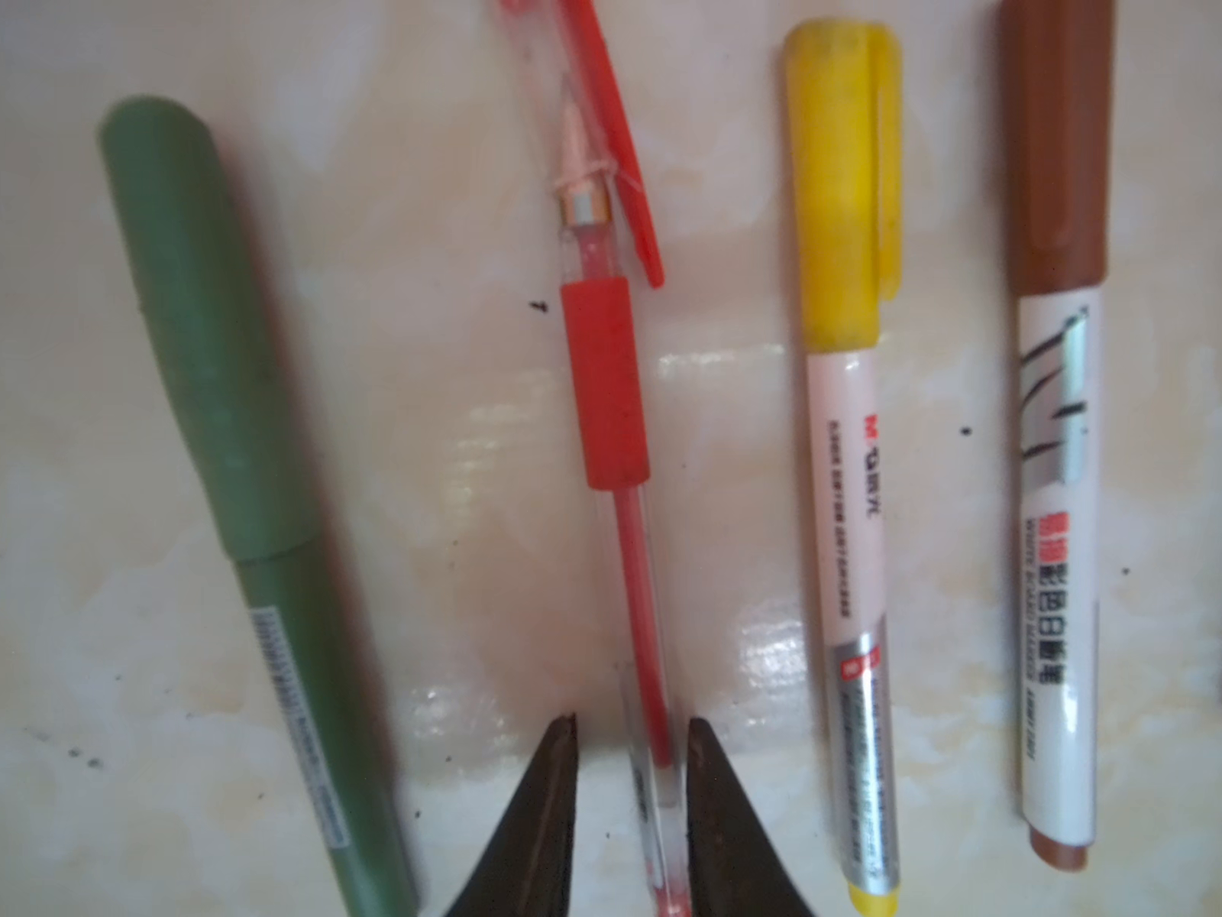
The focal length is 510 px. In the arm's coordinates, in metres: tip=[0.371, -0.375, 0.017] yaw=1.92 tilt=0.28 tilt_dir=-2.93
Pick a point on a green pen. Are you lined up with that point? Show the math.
Green pen: at (169, 189)
Where the gripper would land: (624, 733)
Offset right in the picture ≈ -0.060 m
Offset up in the picture ≈ 0.086 m
Picture right, in the arm's axes = (cos(yaw), sin(yaw)) = (cos(1.92), sin(1.92)) = (-0.342, 0.940)
Picture up, in the arm's axes = (-sin(yaw), cos(yaw)) = (-0.940, -0.342)
Move = offset right × picture right + offset up × picture up = -0.060 × (-0.342, 0.940) + 0.086 × (-0.940, -0.342) = (-0.060, -0.086) m
New position = tip + move = (0.371, -0.375) + (-0.060, -0.086) = (0.311, -0.461) m
Distance to move = √((-0.060)² + (-0.086)²) = 0.105 m
Lined up (within 0.02 m)? 0.105 ≥ 0.02, so no
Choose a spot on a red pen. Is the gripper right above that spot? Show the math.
Red pen: at (551, 30)
Where the gripper would land: (624, 733)
Offset right in the picture ≈ -0.011 m
Offset up in the picture ≈ 0.109 m
Picture right, in the arm's axes = (cos(yaw), sin(yaw)) = (cos(1.92), sin(1.92)) = (-0.342, 0.940)
Picture up, in the arm's axes = (-sin(yaw), cos(yaw)) = (-0.940, -0.342)
Move = offset right × picture right + offset up × picture up = -0.011 × (-0.342, 0.940) + 0.109 × (-0.940, -0.342) = (-0.099, -0.048) m
New position = tip + move = (0.371, -0.375) + (-0.099, -0.048) = (0.272, -0.423) m
Distance to move = √((-0.099)² + (-0.048)²) = 0.110 m
Lined up (within 0.02 m)? 0.110 ≥ 0.02, so no
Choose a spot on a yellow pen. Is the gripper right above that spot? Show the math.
Yellow pen: at (842, 55)
Where the gripper would land: (624, 733)
Offset right in the picture ≈ 0.028 m
Offset up in the picture ≈ 0.103 m
Picture right, in the arm's axes = (cos(yaw), sin(yaw)) = (cos(1.92), sin(1.92)) = (-0.342, 0.940)
Picture up, in the arm's axes = (-sin(yaw), cos(yaw)) = (-0.940, -0.342)
Move = offset right × picture right + offset up × picture up = 0.028 × (-0.342, 0.940) + 0.103 × (-0.940, -0.342) = (-0.106, -0.009) m
New position = tip + move = (0.371, -0.375) + (-0.106, -0.009) = (0.265, -0.384) m
Distance to move = √((-0.106)² + (-0.009)²) = 0.106 m
Lined up (within 0.02 m)? 0.106 ≥ 0.02, so no
